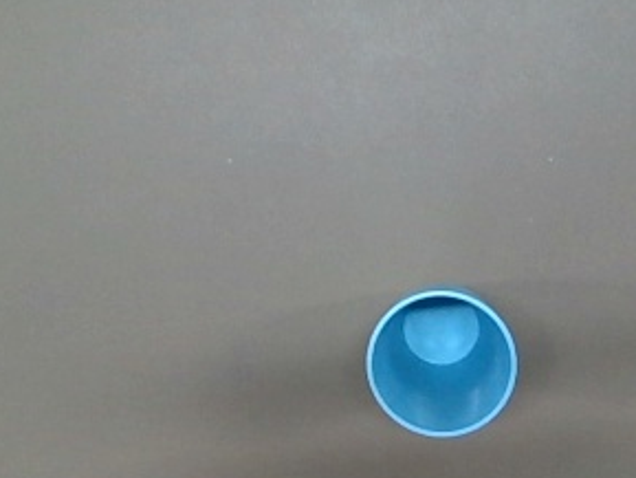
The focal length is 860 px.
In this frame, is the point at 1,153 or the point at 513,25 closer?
the point at 513,25

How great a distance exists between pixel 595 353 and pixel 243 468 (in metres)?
0.24

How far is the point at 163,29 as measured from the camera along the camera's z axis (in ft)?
1.77

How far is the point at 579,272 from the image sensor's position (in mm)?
527

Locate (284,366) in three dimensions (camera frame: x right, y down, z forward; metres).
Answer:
(-0.021, 0.083, 0.556)

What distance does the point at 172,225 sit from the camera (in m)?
0.55

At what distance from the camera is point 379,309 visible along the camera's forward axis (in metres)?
0.54

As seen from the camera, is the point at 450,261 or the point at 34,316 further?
the point at 34,316

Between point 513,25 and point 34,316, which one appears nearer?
point 513,25

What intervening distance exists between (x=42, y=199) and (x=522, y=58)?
315 millimetres

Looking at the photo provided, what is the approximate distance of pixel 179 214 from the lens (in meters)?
0.55

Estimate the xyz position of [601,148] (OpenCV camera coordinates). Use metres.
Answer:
(0.175, -0.056, 0.517)

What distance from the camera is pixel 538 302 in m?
0.53

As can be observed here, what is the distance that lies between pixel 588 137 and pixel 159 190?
0.888 feet

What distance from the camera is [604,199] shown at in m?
0.52

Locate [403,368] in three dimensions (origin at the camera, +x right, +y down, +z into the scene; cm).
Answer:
(5.4, 8.1, 52.9)

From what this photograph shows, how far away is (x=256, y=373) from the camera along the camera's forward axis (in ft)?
1.83

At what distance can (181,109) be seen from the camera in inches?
21.44

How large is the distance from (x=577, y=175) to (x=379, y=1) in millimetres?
162

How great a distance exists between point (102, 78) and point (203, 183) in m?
0.09

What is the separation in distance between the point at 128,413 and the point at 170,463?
0.144ft
